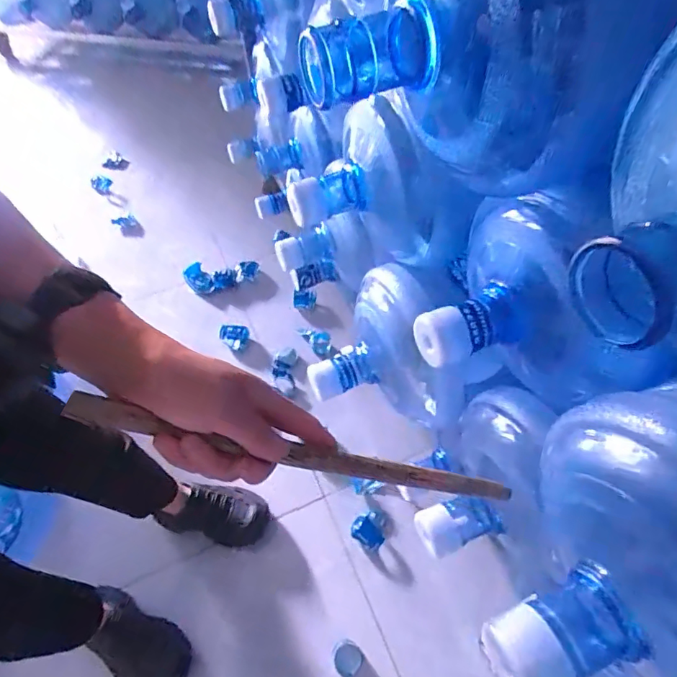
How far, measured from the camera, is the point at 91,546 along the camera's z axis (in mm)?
1001

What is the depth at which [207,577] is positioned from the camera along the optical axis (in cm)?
100.4

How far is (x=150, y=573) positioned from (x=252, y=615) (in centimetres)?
22.9

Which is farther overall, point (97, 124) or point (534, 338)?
point (97, 124)

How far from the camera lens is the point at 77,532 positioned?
100.5 centimetres

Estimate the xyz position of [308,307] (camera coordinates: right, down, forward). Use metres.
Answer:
(-0.086, -0.088, 1.392)

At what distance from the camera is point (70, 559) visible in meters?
0.98

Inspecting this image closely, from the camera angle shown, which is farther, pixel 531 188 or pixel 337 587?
pixel 337 587

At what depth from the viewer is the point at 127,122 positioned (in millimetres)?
2297

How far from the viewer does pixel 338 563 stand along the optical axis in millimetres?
1004

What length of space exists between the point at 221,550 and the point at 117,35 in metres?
2.17

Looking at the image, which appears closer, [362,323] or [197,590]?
[362,323]

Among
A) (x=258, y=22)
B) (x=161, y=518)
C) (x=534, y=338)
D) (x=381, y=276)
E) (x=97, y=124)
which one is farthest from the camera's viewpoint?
(x=97, y=124)

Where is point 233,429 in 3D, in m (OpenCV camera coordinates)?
(-0.067, 0.058, 0.310)

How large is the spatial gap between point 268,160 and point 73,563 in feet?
3.15

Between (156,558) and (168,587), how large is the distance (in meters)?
0.06

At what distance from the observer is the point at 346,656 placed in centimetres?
91.2

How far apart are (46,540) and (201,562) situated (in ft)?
1.02

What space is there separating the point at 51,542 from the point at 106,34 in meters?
2.15

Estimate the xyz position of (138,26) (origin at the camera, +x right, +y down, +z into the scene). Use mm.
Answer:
(-848, -1325, 2049)

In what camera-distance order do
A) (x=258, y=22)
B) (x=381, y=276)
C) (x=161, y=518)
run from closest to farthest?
1. (x=381, y=276)
2. (x=258, y=22)
3. (x=161, y=518)

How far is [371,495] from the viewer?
1079 mm

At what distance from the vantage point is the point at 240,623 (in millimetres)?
958
